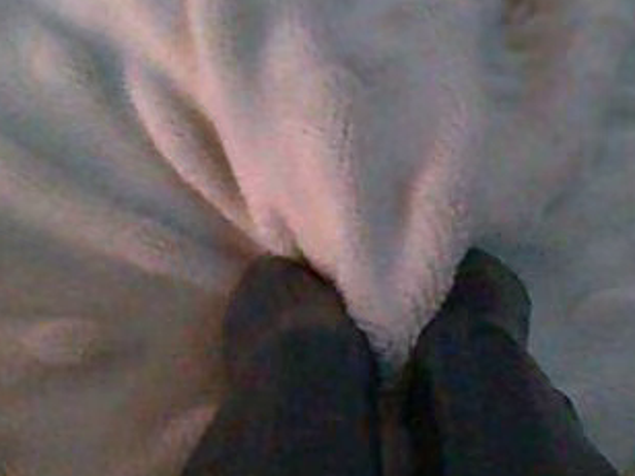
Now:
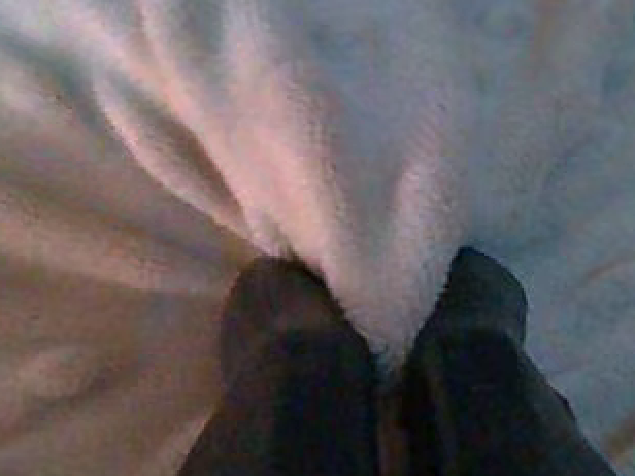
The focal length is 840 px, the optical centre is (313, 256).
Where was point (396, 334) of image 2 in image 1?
moved
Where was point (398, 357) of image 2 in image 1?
moved
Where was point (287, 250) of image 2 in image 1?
moved
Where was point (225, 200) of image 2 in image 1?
moved
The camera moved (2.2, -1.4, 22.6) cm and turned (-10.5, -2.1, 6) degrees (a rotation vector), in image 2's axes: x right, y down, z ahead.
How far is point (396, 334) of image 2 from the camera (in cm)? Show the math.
In image 1: it moved, so can't triangulate
Depth ~ 7.9 cm
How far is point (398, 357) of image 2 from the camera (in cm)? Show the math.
In image 1: it moved, so can't triangulate
Depth ~ 7.9 cm
